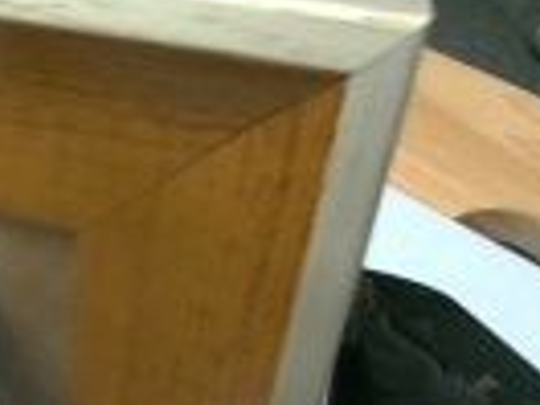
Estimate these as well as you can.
| the spot at 100,370 depth estimate (mm) | 87 |
| depth of the spot at 190,300 (mm) | 83 |
| the spot at 137,386 depth (from camera) (mm) | 87 |
| the spot at 198,108 depth from viewpoint (mm) | 76 |
| Euclidean distance the spot at 198,108 to the spot at 42,227 (mm) | 19 |
| depth to the spot at 317,235 (mm) | 80 |
